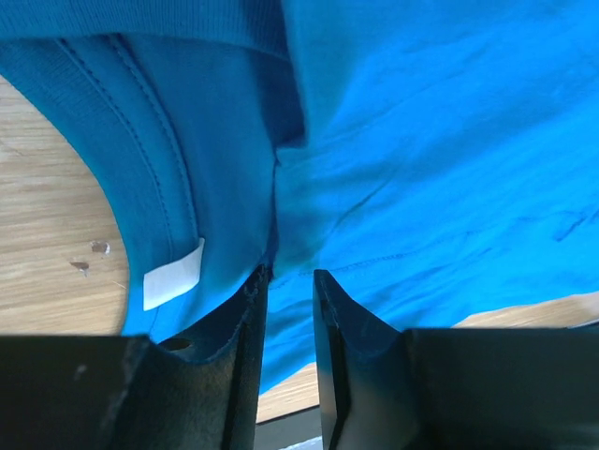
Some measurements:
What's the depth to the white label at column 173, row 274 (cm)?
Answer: ~13 cm
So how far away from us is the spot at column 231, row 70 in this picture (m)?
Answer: ~0.09 m
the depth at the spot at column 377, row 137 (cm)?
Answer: ~12 cm
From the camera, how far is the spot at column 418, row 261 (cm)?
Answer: ~18 cm
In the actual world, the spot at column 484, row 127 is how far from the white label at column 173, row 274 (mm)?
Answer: ~119 mm
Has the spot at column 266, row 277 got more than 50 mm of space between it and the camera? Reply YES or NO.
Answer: YES
